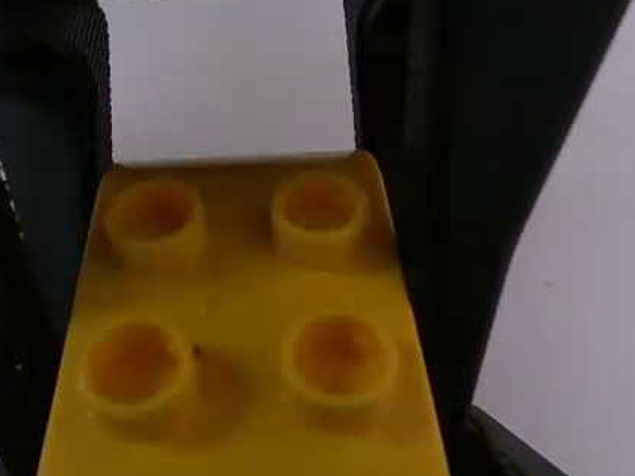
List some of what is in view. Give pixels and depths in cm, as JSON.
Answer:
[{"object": "yellow studded plastic block", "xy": [250, 380], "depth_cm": 5.7}]

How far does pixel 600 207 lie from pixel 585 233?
10 millimetres

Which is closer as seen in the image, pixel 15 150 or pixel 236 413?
pixel 236 413

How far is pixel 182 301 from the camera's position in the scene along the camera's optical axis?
6.1 centimetres

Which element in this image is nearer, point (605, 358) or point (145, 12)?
point (605, 358)

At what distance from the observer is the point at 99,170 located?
0.088 m

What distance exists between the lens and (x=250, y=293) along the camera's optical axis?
6.2 centimetres

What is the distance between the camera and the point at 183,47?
18.5 cm

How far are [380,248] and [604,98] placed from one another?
0.447ft

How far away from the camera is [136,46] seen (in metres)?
0.185

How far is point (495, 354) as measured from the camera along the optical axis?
120 mm

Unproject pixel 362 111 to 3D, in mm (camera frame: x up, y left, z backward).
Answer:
(19, -6, -89)

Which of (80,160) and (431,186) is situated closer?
(431,186)

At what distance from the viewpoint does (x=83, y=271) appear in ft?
0.205

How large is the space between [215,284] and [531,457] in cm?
4.6

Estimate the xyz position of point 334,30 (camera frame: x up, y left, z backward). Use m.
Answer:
(0.067, -0.005, -0.193)

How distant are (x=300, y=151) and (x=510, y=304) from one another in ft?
0.210

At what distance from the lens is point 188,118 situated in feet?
0.536
